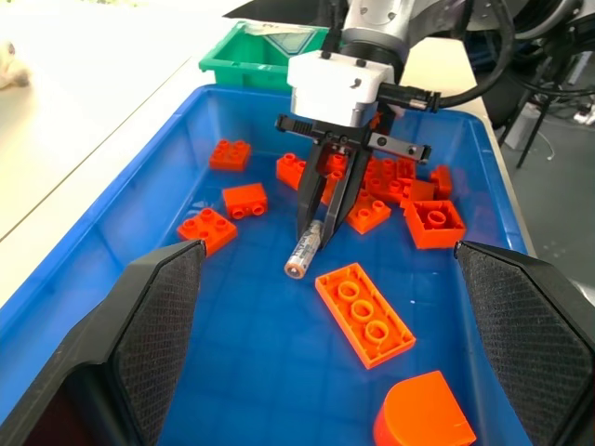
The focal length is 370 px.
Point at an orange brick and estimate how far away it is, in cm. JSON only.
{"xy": [368, 321], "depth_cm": 20.6}
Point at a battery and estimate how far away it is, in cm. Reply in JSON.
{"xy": [296, 267], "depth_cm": 22.3}
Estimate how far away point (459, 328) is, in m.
0.210
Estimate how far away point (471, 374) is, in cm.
19.0
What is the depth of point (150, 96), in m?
0.415
